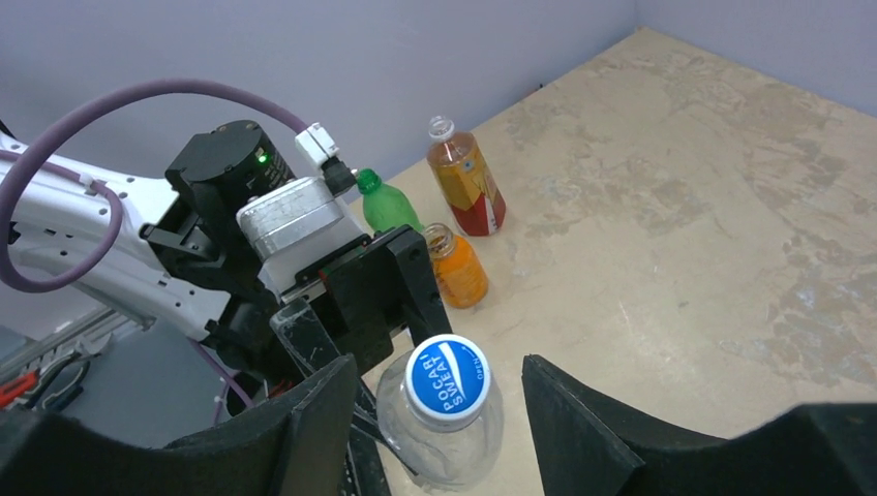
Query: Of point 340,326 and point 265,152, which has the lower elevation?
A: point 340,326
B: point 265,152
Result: A
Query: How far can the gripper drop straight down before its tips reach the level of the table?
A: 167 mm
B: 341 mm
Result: B
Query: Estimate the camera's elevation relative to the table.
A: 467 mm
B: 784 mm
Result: A
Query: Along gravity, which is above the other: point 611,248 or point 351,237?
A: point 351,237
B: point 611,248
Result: A
